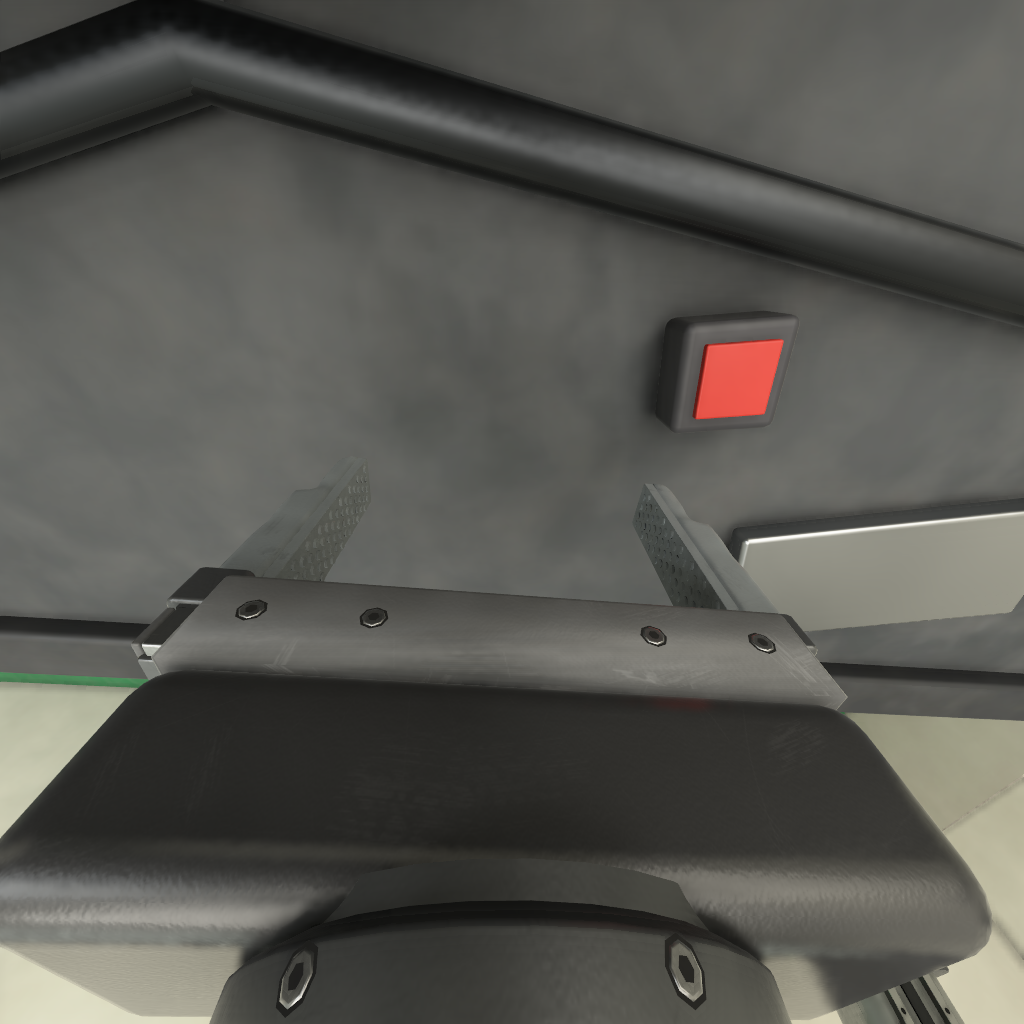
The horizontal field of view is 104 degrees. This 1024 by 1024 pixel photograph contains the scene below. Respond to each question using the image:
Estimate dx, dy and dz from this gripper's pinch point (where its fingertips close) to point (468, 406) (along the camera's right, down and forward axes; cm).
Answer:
(-1.9, -4.3, 2.6)

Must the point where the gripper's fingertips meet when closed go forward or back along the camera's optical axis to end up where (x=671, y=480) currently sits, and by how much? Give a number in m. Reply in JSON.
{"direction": "forward", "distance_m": 0.049}

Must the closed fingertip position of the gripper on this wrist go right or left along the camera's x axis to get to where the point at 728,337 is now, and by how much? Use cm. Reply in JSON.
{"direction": "right", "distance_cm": 8.6}

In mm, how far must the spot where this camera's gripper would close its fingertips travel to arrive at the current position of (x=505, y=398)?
52

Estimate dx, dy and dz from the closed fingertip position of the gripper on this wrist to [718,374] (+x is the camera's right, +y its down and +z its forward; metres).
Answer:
(0.084, -0.046, -0.007)

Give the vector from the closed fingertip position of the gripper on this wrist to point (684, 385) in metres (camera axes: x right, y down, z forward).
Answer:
(0.073, -0.043, -0.002)

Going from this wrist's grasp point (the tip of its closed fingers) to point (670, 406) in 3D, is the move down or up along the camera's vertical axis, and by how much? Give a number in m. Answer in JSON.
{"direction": "up", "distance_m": 0.037}

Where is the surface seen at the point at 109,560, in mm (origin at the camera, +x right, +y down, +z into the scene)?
(-237, 29, 233)

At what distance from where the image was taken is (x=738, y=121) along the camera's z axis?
0.140m

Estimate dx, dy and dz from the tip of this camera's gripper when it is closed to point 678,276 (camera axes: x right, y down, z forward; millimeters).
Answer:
(71, -90, 0)

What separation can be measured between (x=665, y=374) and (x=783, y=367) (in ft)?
0.145

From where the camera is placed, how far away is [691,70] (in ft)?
0.437

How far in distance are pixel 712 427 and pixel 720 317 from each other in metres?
0.043

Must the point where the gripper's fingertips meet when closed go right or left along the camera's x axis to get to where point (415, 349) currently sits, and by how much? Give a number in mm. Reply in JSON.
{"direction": "left", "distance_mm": 41}

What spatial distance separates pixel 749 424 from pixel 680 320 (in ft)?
0.175

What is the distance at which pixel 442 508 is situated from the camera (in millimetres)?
219

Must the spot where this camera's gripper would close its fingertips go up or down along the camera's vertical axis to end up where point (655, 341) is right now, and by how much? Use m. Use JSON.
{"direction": "up", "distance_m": 0.068}

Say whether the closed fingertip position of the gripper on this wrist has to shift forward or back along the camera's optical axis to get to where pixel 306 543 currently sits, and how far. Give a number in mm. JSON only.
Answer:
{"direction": "back", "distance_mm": 55}

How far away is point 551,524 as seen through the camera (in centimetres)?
22.6

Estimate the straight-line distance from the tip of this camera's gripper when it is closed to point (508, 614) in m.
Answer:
0.094
